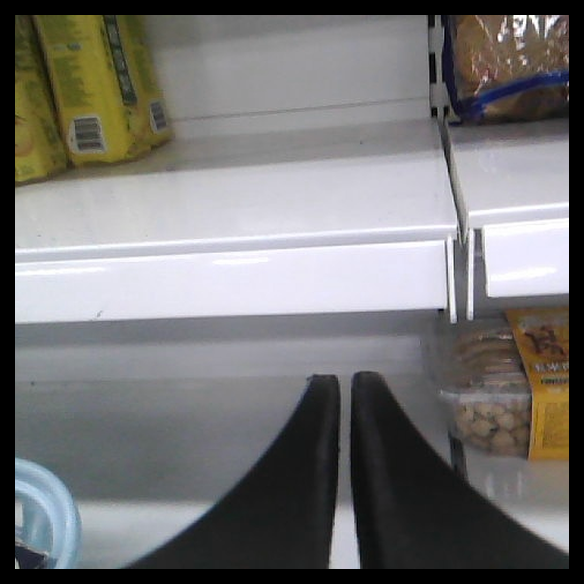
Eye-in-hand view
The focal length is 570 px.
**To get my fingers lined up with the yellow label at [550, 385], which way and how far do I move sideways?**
That's 0.175 m to the right.

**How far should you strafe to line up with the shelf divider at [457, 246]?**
That's 0.051 m to the right.

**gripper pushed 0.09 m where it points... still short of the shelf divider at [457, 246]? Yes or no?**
Yes.

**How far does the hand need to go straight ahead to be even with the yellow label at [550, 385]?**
Looks like 0.303 m.

